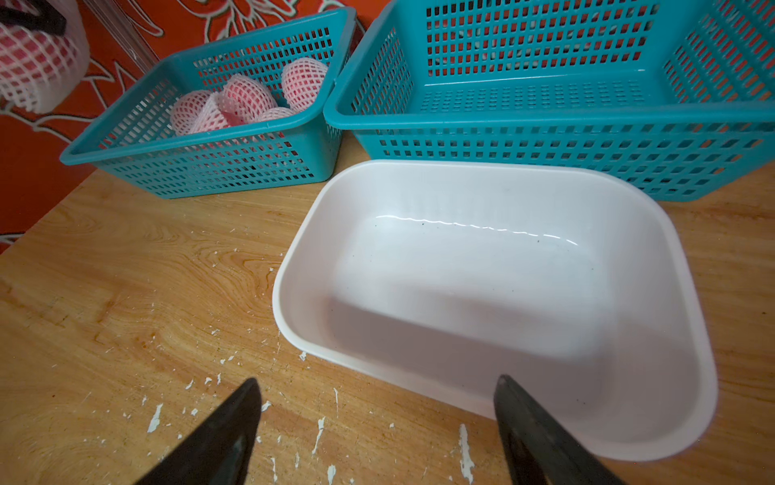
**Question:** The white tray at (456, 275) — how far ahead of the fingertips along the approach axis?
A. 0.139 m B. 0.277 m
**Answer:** A.

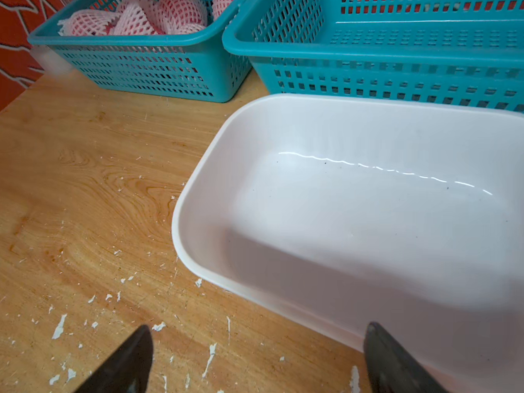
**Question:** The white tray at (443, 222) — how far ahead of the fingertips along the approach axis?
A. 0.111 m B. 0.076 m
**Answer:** A.

